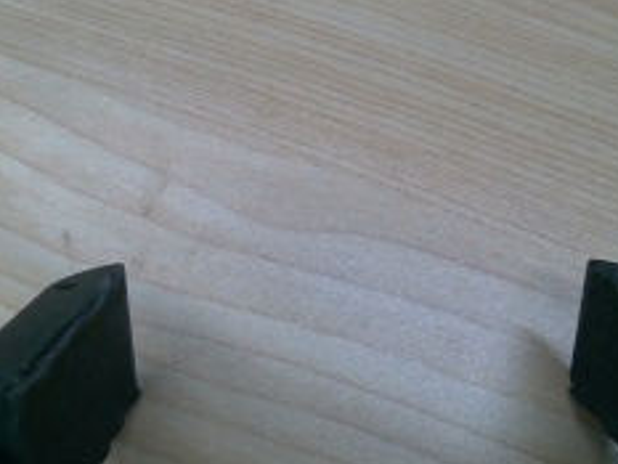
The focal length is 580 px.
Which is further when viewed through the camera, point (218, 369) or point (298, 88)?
point (298, 88)

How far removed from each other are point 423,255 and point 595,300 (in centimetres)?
3.8

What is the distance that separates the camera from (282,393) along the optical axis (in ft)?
0.34

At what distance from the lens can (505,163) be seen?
0.13 meters

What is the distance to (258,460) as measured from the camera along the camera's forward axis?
0.10 m

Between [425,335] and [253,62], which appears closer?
[425,335]

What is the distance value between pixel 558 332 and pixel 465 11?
0.298ft

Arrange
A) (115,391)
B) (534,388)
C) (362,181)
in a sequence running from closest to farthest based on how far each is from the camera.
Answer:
1. (115,391)
2. (534,388)
3. (362,181)

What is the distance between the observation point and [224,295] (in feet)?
0.37

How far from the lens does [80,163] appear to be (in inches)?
5.04

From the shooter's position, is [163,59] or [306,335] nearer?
[306,335]

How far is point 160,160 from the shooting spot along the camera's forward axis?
0.423ft

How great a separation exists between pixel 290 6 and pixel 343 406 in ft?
0.35

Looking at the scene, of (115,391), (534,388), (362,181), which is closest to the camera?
(115,391)

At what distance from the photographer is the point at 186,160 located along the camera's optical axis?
5.08 inches

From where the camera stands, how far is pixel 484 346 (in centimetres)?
10.8

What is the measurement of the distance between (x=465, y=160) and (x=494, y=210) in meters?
0.01

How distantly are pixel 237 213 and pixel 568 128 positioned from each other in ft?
0.26

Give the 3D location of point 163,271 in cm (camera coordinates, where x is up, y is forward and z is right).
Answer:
(-0.8, 11.5, -2.9)

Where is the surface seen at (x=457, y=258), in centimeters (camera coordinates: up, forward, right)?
(-0.5, 11.7, 3.0)

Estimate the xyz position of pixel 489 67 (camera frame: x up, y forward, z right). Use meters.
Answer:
(0.041, 0.145, 0.045)

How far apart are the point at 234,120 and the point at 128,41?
39 mm

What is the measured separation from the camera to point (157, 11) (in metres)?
0.15
